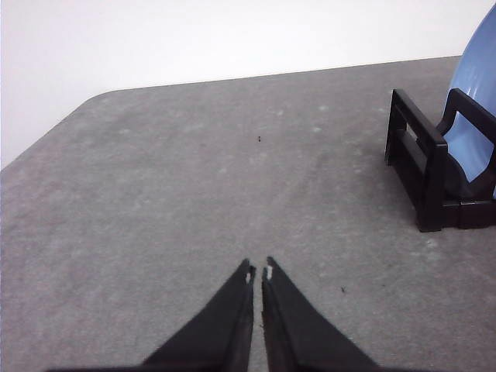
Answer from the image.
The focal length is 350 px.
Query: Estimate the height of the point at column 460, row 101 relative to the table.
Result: Its height is 7.0 centimeters.
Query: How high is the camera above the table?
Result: It's 20.5 centimeters up.
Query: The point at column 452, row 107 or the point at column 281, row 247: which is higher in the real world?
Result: The point at column 452, row 107 is higher.
